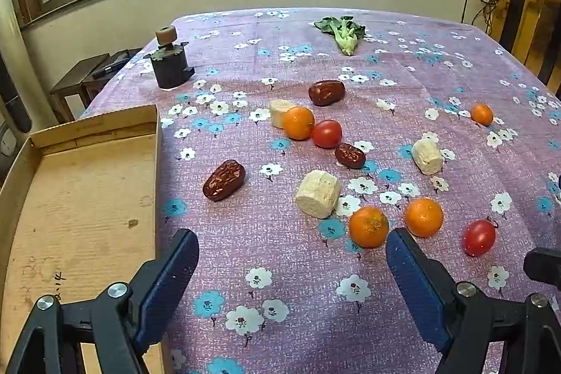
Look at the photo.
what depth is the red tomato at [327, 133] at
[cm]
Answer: 29.1
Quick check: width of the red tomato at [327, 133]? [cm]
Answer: 3.2
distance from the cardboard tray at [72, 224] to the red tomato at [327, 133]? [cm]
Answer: 28.3
